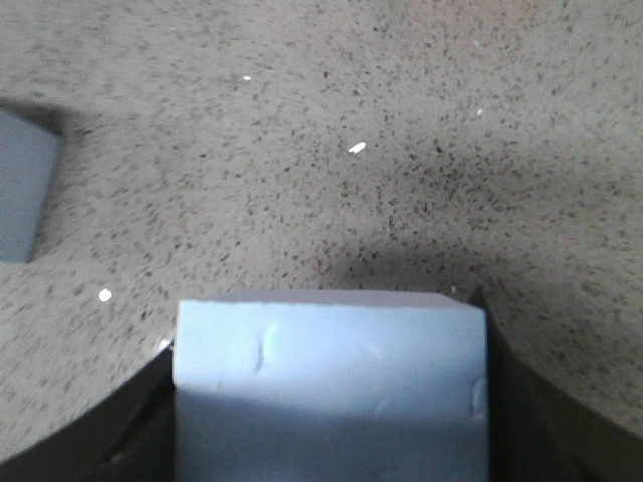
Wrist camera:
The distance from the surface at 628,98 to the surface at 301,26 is 14.1 cm.
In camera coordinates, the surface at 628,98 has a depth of 20.1 cm.
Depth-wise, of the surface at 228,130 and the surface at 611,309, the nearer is the surface at 611,309.
